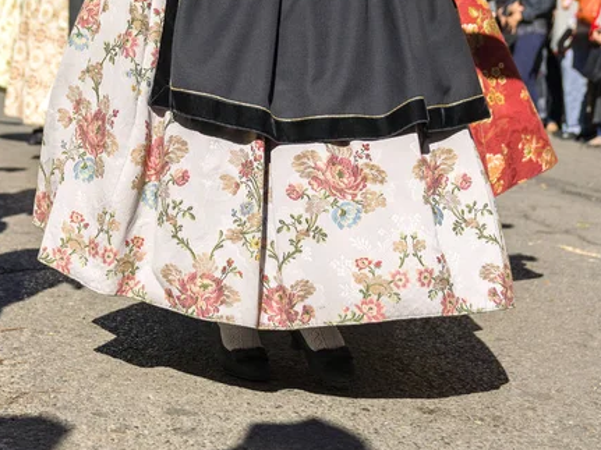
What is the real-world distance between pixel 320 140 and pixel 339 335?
2.00 ft

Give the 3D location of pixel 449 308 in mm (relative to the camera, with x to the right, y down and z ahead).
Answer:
(359, 202, 3146)

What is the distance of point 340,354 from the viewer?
3.42m

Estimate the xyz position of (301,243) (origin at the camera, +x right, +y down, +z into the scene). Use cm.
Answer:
(0, 4, 314)

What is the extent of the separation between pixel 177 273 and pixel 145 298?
12 cm

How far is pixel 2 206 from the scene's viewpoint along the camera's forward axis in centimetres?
615

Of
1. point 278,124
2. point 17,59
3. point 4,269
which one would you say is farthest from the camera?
point 17,59

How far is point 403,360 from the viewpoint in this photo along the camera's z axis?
148 inches

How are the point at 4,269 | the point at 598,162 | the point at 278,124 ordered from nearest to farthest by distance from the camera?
the point at 278,124 < the point at 4,269 < the point at 598,162

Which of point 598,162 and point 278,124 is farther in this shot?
point 598,162

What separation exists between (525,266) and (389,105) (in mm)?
2343

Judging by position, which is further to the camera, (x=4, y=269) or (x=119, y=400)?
(x=4, y=269)

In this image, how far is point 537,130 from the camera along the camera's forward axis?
4217mm

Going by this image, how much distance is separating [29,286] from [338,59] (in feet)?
5.83

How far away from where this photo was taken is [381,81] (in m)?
3.15

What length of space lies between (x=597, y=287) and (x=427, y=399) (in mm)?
1810

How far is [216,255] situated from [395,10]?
0.74m

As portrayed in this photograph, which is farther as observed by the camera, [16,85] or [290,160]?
[16,85]

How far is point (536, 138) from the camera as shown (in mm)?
4224

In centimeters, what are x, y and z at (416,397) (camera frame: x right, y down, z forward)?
(30, 45, 338)

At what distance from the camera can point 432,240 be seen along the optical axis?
124 inches

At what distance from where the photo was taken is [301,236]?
10.3 ft

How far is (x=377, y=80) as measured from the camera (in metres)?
3.15
